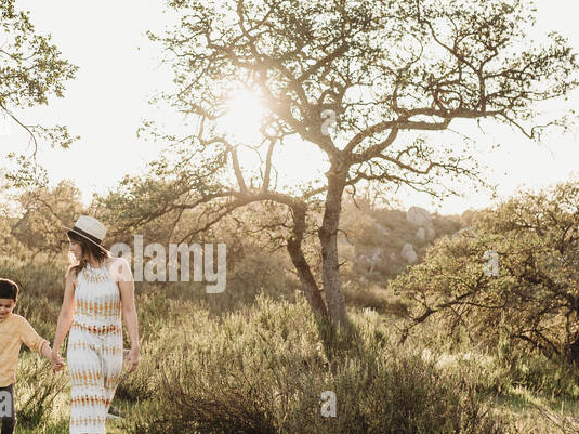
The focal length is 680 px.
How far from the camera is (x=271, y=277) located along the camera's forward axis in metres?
34.5

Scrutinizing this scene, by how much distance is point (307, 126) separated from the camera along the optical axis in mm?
18318

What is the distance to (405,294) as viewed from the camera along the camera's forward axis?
19.0 m

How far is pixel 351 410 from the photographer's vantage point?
24.8 ft

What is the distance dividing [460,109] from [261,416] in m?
11.7

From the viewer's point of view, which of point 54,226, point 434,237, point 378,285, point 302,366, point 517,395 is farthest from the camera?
point 434,237

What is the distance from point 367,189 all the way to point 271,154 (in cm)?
333

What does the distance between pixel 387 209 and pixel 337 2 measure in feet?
135

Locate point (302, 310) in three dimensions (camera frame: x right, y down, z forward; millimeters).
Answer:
(320, 2684, 19411)

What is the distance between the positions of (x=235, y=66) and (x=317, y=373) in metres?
11.0

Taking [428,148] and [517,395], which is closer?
[517,395]

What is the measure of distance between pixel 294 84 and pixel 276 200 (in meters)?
2.92

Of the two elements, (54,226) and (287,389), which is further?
(54,226)

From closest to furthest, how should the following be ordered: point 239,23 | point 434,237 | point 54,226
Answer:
1. point 239,23
2. point 54,226
3. point 434,237

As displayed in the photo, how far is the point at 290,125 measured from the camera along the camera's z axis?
18.4 m

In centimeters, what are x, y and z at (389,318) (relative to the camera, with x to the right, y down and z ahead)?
(338, 365, 2441)

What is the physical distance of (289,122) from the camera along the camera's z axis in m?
18.4

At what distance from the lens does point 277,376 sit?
885 cm

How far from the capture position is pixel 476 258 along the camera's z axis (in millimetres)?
17545

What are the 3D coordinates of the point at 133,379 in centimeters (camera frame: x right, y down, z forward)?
(-253, 264, 1053)

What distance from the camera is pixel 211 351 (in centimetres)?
1136

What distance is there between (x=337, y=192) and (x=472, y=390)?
10.3 metres

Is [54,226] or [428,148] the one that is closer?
[428,148]
